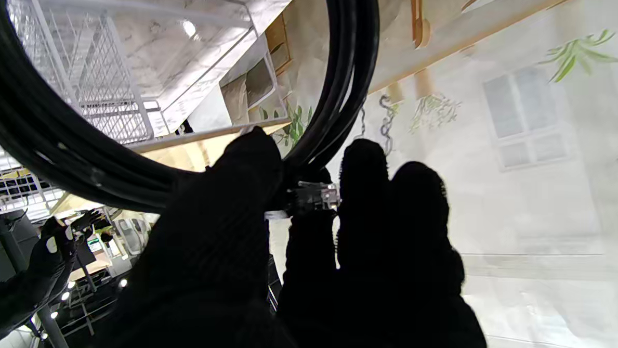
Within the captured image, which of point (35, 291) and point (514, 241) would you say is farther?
point (514, 241)

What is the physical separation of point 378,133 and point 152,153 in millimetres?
469

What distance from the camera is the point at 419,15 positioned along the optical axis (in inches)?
21.04

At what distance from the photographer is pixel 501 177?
0.477 meters

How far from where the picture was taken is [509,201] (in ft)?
1.556

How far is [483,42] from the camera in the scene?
1.534 feet

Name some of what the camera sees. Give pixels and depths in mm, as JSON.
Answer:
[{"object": "coil", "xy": [70, 150], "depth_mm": 83}]

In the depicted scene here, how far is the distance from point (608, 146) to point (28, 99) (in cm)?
57.3

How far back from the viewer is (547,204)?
0.439 metres

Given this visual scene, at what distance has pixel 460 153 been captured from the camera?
1.700 feet

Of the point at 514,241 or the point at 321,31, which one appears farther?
the point at 321,31

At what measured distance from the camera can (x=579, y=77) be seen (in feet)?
1.290

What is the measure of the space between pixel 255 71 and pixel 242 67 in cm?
7.1

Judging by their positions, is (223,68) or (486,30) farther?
(223,68)

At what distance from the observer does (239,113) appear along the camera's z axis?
39.45 inches

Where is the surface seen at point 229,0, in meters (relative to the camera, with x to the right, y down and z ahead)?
(-0.109, -0.240, 0.398)

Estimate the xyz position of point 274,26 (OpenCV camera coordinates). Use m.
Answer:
(-0.097, -0.409, 0.800)

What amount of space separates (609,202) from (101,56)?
706mm
